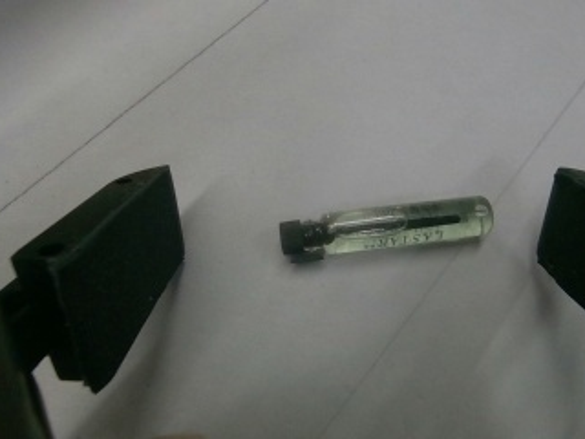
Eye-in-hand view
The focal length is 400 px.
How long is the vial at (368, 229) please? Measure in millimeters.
53 mm.

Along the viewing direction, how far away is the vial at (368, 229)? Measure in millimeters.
The camera is 96 mm from the vial at (368, 229).

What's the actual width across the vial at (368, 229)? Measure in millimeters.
Something like 10 mm.

